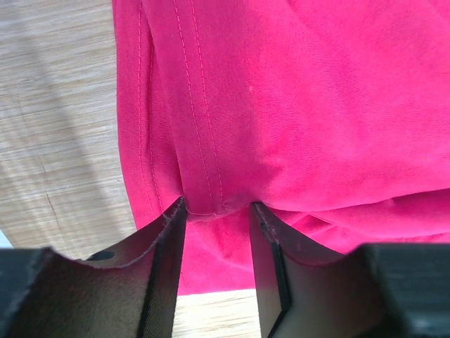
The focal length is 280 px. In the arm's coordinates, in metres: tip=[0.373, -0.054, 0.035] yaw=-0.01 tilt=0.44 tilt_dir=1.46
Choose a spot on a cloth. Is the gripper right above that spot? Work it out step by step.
Cloth: pixel (305, 107)
Spot straight below the gripper: (219, 202)
Offset right in the picture ≈ 0.042 m
Offset up in the picture ≈ 0.050 m
Picture right, in the arm's axes = (cos(yaw), sin(yaw)) = (cos(-0.01), sin(-0.01)) = (1.000, -0.010)
Picture up, in the arm's axes = (-sin(yaw), cos(yaw)) = (0.010, 1.000)
Move = offset right * picture right + offset up * picture up = 0.042 * (1.000, -0.010) + 0.050 * (0.010, 1.000) = (0.043, 0.050) m
Goal = tip + move = (0.373, -0.054) + (0.043, 0.050) = (0.416, -0.004) m
Distance to move = sqrt(0.043^2 + 0.050^2) = 0.066 m
Lined up (within 0.02 m)? 0.066 >= 0.02, so no
